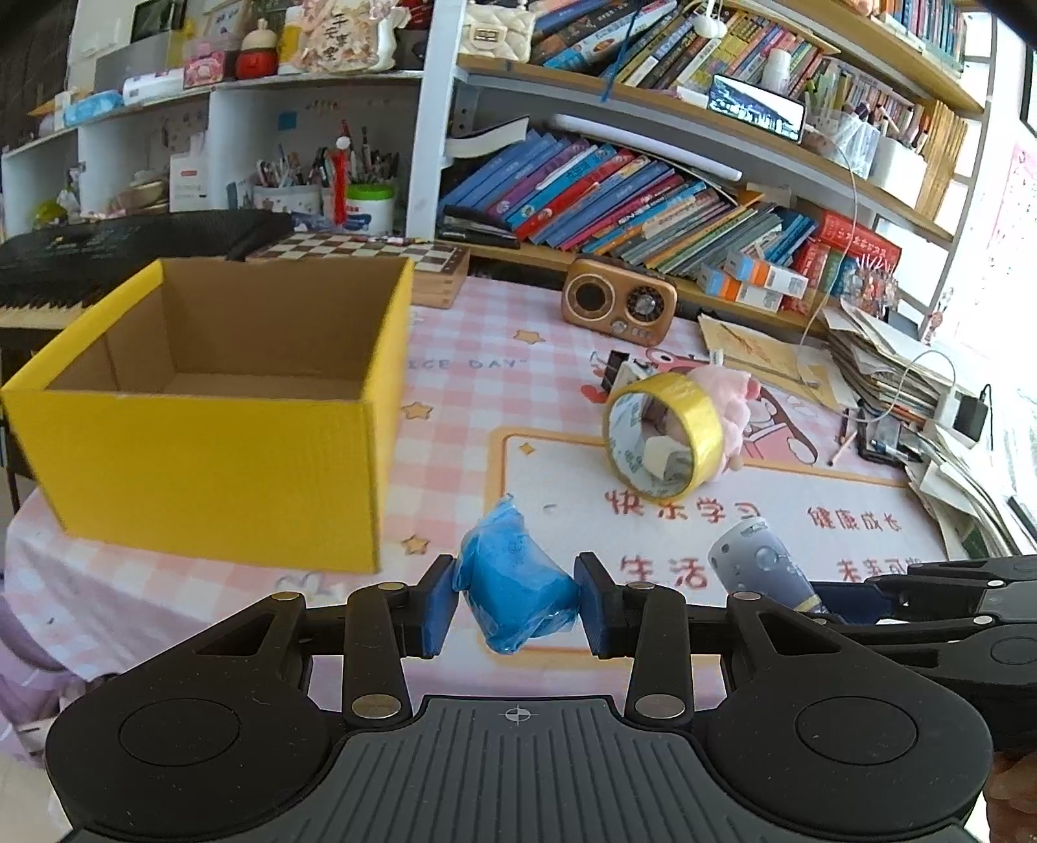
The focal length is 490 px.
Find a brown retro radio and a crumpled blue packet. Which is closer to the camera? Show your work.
Brown retro radio: pixel (619, 302), depth ≈ 54.6 cm
Crumpled blue packet: pixel (512, 584), depth ≈ 12.8 cm
Comparison: 12.8 < 54.6
Closer to the camera: crumpled blue packet
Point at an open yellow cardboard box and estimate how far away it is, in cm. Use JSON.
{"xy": [214, 409], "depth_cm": 17.7}
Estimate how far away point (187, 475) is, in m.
0.197
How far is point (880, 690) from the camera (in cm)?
5.2
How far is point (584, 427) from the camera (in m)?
0.413
